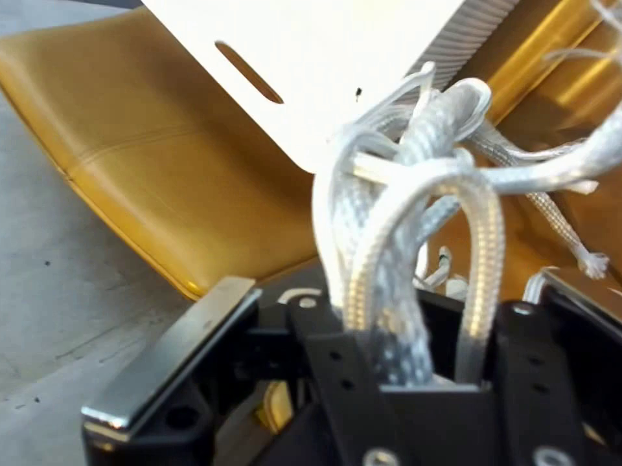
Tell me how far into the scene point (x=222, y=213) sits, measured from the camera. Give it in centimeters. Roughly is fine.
42 cm.

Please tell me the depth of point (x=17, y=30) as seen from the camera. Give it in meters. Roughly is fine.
0.67 m.

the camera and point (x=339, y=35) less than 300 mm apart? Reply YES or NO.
NO.

